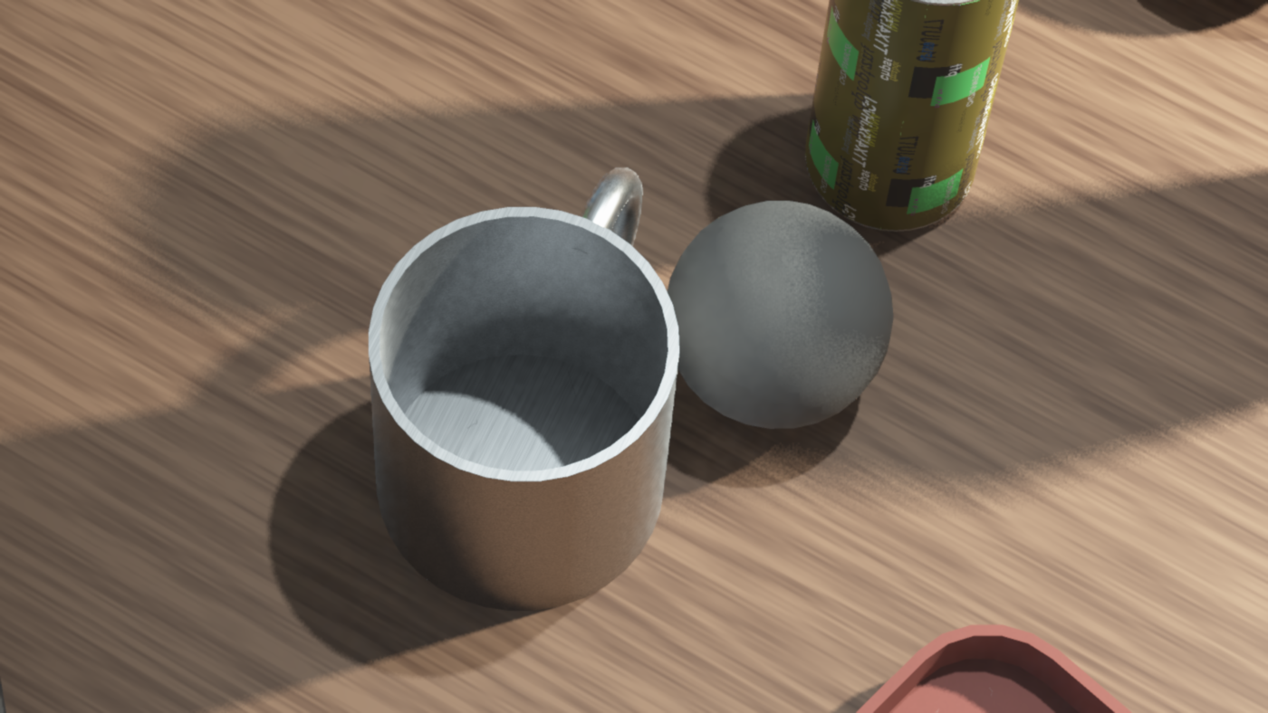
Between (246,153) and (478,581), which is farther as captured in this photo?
(246,153)

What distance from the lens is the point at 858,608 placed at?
1.013m

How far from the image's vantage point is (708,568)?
3.337ft

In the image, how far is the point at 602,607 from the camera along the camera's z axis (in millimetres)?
1010

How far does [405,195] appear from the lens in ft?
3.514

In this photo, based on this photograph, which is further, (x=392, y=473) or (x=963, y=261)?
(x=963, y=261)

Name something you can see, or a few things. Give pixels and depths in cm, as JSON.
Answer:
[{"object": "ball", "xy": [780, 314], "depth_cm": 98.6}]

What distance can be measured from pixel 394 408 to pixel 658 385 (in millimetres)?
88

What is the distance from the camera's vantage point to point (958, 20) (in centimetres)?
96.4

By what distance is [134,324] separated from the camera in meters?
1.047

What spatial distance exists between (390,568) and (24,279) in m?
0.147

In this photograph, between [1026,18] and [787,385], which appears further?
[1026,18]

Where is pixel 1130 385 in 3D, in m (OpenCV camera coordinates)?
(0.149, 0.009, 1.051)

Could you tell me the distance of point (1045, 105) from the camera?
1096 mm

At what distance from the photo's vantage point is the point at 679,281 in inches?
39.59

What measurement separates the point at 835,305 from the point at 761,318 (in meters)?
0.022

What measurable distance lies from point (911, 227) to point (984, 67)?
0.084 m

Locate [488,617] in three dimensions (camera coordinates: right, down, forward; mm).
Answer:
(-42, 75, 1007)
